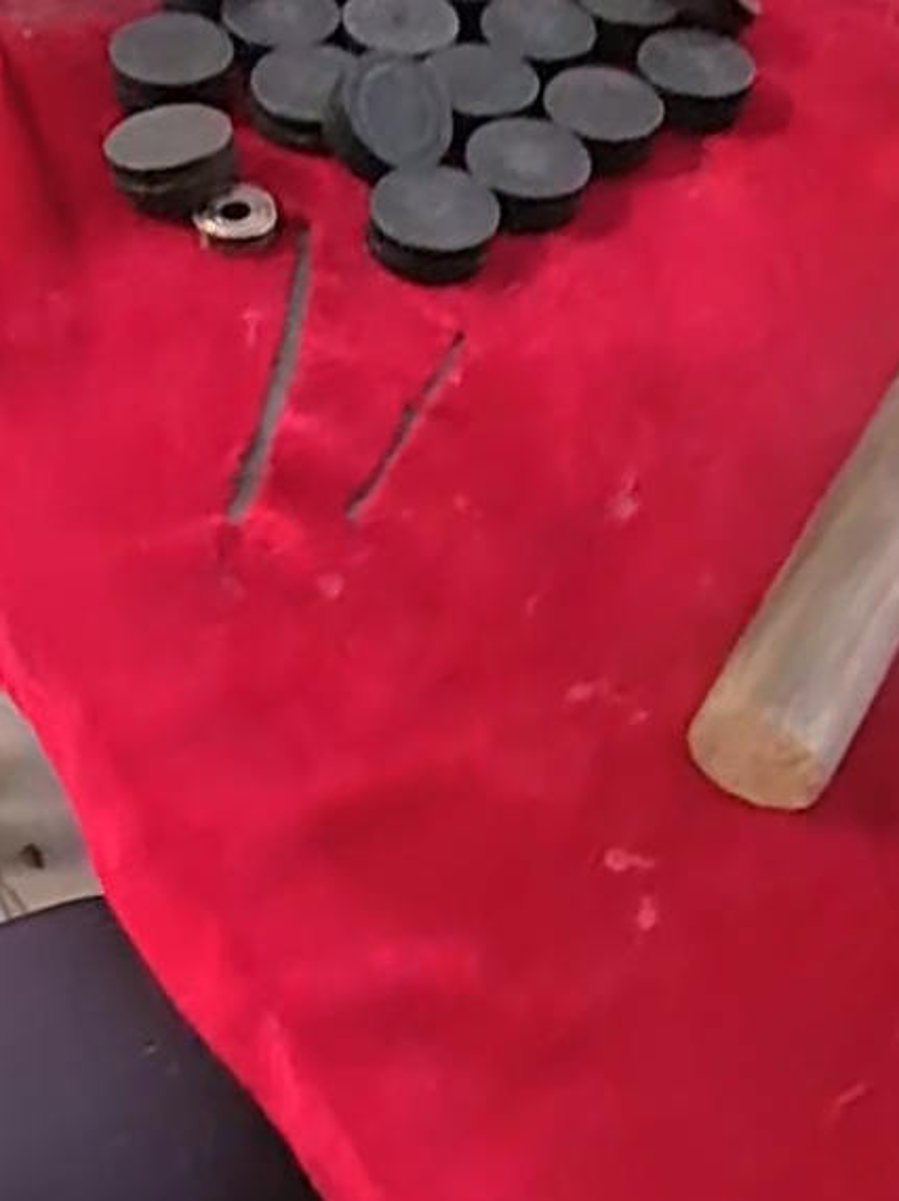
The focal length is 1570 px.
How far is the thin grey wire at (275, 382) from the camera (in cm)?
37.3
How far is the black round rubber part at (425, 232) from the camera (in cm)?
39.9
